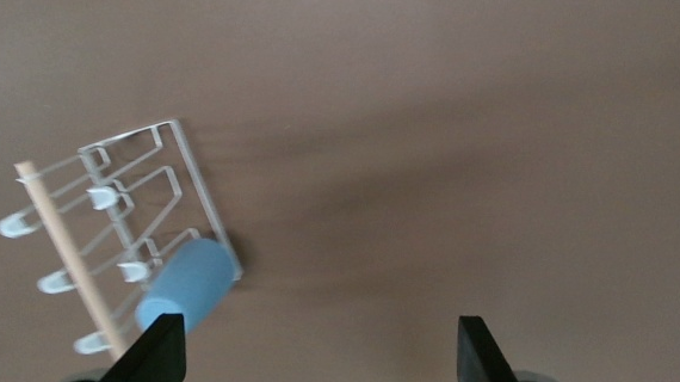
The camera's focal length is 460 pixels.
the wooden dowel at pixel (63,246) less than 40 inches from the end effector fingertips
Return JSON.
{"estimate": true}
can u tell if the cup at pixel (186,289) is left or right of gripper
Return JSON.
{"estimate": "left"}
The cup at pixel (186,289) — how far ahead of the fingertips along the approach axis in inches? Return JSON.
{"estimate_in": 12.8}
